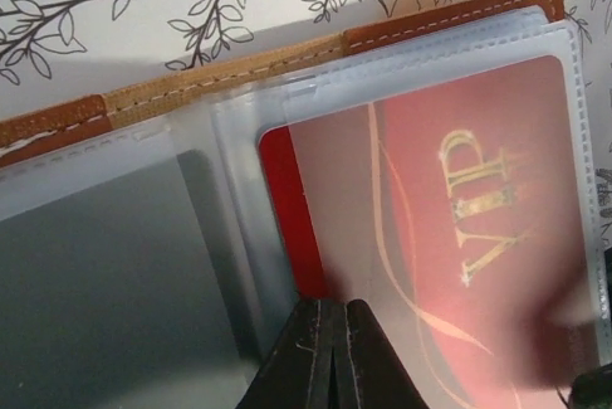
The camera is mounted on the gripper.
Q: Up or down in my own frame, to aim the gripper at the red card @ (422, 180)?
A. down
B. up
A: B
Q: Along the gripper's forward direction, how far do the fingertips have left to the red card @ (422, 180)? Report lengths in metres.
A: 0.010 metres.
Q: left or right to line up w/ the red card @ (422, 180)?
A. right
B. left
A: A
